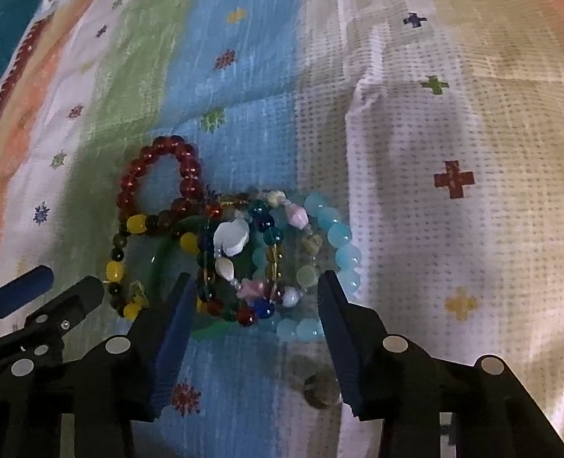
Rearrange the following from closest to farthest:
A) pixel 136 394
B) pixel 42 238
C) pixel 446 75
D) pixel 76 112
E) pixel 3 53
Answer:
pixel 136 394 → pixel 446 75 → pixel 42 238 → pixel 76 112 → pixel 3 53

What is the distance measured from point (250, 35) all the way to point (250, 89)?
58 mm

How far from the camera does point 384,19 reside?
185mm

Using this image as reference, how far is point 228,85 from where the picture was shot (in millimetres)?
217

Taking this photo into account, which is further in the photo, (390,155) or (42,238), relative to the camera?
(42,238)

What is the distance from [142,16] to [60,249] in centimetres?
26.1

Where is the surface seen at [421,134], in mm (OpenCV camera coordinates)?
(72, -47, 157)

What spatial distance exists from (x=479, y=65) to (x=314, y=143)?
4.43 inches

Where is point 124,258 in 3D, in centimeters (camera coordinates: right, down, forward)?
(-10.6, 2.1, 21.0)

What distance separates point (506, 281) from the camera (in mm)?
126

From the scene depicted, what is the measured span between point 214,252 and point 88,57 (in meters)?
0.316

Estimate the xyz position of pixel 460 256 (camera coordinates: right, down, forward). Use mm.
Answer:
(82, 14, 137)

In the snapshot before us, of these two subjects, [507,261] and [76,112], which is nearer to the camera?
[507,261]

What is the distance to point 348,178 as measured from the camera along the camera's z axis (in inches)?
6.54

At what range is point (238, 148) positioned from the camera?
0.197m

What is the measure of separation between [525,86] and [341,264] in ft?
0.486

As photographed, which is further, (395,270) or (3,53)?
(3,53)

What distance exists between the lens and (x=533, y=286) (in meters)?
0.121

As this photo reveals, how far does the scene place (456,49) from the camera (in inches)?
6.34

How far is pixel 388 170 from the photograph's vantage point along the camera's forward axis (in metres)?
0.159

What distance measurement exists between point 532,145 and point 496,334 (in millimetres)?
96

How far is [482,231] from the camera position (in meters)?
0.136

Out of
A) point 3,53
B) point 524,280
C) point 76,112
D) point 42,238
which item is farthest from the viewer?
point 3,53
